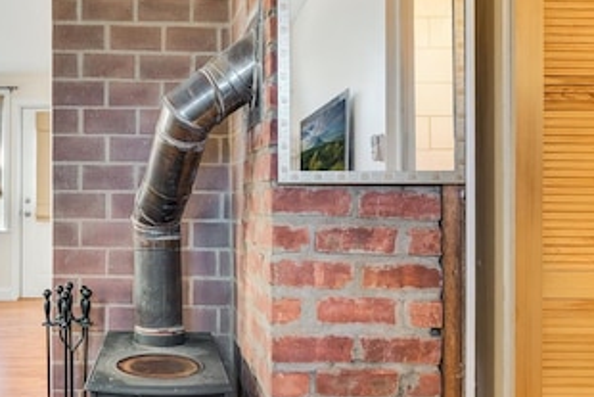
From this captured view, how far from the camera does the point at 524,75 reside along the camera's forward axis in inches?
60.2

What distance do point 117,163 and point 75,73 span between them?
1.13 feet

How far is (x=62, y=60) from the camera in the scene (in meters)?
2.08

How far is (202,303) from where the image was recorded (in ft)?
6.90

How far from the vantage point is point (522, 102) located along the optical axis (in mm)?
1529

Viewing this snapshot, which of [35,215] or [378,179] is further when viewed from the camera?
[35,215]

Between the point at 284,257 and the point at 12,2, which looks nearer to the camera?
the point at 284,257

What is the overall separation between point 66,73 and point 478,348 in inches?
61.0

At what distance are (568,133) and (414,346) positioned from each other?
589mm

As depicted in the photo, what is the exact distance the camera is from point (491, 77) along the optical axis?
1577 millimetres

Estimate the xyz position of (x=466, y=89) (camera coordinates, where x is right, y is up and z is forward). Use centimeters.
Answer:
(37, 24, 152)

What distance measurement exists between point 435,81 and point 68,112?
4.06ft

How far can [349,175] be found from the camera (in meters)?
1.45

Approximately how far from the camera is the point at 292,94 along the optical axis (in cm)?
148

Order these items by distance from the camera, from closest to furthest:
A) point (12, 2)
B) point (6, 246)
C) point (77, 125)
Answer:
point (77, 125)
point (12, 2)
point (6, 246)

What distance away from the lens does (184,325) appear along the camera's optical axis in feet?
6.79

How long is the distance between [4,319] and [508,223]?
478 centimetres

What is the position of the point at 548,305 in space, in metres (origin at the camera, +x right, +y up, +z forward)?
(0.55, -0.25, 1.51)

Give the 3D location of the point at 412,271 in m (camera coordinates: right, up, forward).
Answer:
(0.25, -0.17, 1.46)

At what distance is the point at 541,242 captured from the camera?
1.52m

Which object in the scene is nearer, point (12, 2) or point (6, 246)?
point (12, 2)

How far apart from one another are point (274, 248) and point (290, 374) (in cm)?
29

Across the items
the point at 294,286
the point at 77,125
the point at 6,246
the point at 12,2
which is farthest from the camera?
the point at 6,246
